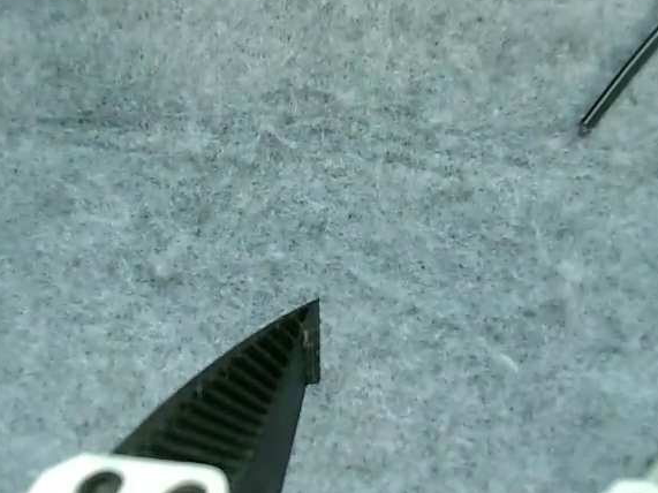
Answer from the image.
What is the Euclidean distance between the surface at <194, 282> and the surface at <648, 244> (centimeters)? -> approximately 12.7 cm
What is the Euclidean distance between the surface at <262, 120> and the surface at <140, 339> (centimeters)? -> approximately 7.4 cm
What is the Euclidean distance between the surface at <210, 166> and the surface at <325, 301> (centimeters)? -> approximately 5.1 cm
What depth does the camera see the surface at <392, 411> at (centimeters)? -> approximately 14.9 cm
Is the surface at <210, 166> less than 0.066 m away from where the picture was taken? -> no
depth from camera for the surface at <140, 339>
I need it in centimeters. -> approximately 15.7 cm
